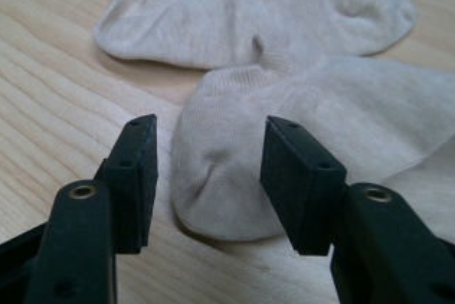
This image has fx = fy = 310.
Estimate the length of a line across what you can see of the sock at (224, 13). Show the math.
True span ≈ 16.7 cm
Edges: (105, 13), (413, 13)
Span in pixels = 413 − 105 = 308 px
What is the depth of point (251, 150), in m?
0.12
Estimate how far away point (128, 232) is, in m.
0.07
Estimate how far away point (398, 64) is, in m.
0.12
